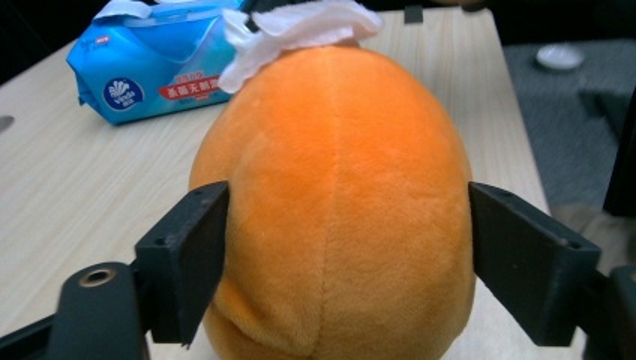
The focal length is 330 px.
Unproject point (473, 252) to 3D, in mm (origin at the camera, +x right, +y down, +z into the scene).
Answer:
(41, 19, 86)

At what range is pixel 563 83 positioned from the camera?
126.1 cm

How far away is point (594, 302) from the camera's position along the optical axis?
6.0 cm

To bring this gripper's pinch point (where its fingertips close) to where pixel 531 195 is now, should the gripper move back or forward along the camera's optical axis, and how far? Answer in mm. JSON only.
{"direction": "forward", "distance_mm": 78}

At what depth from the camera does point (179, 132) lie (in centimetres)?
28.9

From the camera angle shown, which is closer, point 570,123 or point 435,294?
point 435,294

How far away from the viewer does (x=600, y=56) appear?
4.390 ft

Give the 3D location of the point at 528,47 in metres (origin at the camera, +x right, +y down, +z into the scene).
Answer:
(0.953, -0.602, 1.461)

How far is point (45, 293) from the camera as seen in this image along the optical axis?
7.72 inches

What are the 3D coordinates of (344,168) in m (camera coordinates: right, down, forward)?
(0.006, -0.003, 0.073)

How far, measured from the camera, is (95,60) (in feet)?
0.889

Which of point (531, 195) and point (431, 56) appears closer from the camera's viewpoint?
point (531, 195)

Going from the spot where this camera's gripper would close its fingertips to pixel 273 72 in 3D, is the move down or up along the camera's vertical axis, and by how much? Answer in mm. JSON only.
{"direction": "up", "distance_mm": 39}

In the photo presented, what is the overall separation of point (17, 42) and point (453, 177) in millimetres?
1579

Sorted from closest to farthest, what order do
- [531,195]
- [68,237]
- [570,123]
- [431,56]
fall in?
[531,195] → [68,237] → [431,56] → [570,123]

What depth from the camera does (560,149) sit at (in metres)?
1.048

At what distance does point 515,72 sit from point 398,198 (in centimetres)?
158.2

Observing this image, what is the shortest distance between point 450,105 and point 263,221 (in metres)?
0.228

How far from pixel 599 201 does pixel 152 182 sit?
113.1 cm

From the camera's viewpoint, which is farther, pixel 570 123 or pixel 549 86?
pixel 549 86

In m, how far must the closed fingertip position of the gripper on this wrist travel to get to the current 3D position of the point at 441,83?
0.215

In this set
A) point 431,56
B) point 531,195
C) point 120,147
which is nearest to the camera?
point 531,195

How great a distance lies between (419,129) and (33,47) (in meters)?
1.544

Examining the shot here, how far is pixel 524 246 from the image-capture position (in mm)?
70

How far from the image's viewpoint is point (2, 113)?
37.2 centimetres

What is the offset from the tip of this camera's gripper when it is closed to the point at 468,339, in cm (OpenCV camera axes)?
(5.8, 6.4, 3.1)

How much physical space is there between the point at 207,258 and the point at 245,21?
0.340ft
